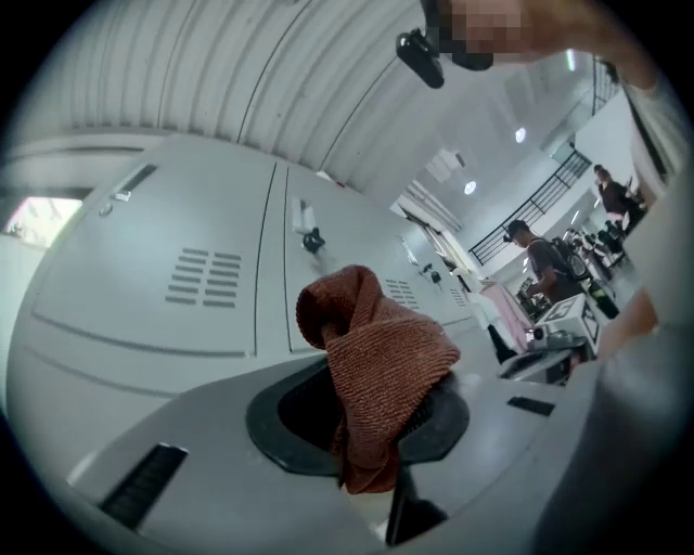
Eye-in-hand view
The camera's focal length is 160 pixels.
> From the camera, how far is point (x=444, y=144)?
1.043 meters
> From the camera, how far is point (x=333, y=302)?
0.084 meters
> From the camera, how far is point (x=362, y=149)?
1.214 meters
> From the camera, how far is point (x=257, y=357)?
0.116 meters
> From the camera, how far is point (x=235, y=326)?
0.120 meters
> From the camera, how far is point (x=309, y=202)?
0.300 meters
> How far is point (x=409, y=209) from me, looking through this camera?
3.941 meters
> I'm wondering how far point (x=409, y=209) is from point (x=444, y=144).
3.060 meters
